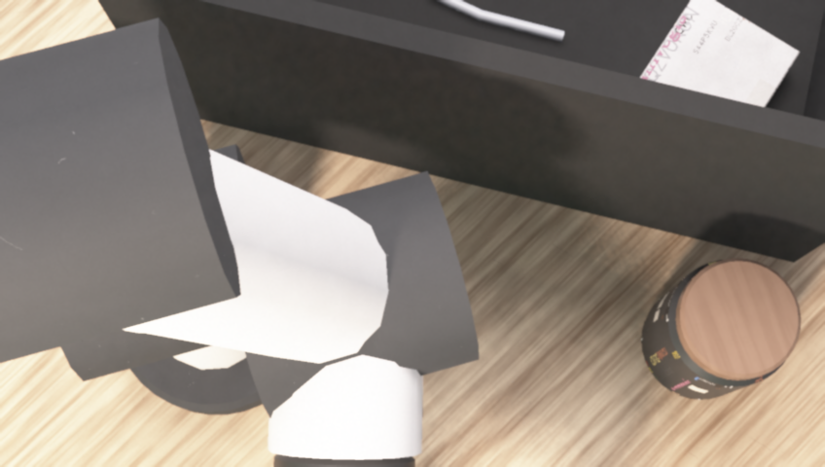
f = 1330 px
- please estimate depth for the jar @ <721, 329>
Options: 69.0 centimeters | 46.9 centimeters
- 69.0 centimeters
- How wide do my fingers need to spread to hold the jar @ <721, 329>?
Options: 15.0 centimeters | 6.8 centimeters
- 6.8 centimeters
